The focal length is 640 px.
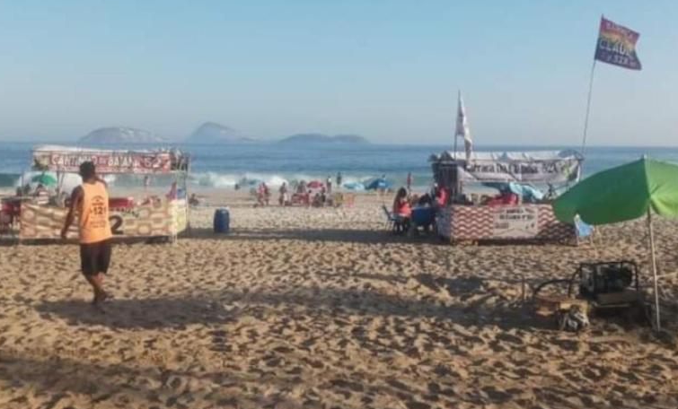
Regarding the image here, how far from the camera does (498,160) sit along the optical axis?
1532 centimetres

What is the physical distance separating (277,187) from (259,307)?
111 ft

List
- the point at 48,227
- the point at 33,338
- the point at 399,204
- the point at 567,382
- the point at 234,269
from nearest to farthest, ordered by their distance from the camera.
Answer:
1. the point at 567,382
2. the point at 33,338
3. the point at 234,269
4. the point at 48,227
5. the point at 399,204

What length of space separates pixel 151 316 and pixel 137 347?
49.4 inches

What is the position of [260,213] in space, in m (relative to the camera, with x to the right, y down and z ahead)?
(-2.79, 0.33, 22.74)

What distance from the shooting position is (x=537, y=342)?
21.8ft

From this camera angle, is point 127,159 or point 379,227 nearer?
point 127,159

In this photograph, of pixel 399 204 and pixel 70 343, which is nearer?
pixel 70 343

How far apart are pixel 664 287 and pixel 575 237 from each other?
5.39 m

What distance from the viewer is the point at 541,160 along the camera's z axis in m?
15.4

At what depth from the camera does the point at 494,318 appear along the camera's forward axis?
7.63 meters

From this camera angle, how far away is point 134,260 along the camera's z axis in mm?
11590

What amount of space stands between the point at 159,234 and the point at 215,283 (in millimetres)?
4889

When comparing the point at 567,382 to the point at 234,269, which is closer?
the point at 567,382

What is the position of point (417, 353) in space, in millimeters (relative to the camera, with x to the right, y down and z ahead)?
(742, 1428, 6237)

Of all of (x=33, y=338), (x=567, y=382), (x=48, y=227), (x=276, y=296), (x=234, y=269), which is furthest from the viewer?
(x=48, y=227)

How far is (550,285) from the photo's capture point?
9494 mm

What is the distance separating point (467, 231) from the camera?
14.3 meters

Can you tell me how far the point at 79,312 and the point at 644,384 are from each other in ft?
19.6

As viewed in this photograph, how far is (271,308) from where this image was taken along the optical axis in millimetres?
7967

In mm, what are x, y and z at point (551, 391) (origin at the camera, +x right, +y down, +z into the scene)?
(1679, 1479, 5227)

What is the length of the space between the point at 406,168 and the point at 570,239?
2386 inches

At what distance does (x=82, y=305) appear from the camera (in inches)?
312
